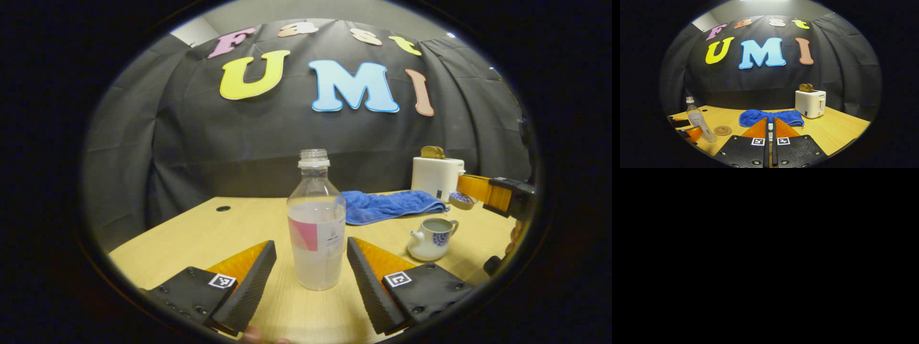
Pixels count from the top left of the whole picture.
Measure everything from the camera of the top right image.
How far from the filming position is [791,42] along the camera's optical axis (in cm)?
56.8

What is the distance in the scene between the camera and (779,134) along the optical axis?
0.079 meters

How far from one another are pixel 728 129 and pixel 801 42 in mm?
947

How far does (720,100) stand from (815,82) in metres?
0.887

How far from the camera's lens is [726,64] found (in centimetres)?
53.4

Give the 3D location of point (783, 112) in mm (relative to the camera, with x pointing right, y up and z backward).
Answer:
(80, -188, -432)

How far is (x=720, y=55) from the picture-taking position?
504 millimetres

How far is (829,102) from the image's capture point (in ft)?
1.704

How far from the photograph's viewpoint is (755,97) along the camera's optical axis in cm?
56.1

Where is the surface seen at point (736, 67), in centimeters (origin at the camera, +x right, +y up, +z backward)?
(-28.1, 16.9, -54.3)

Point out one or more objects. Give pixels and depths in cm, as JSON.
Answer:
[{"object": "lid", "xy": [770, 128], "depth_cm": 10.1}]

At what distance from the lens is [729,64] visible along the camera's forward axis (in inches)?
21.17

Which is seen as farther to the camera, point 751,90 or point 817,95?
point 751,90

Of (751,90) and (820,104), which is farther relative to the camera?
(751,90)

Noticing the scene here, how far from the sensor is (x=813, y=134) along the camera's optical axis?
0.191m

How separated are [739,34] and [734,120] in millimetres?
868

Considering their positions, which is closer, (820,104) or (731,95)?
(820,104)

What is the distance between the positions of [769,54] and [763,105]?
461 mm
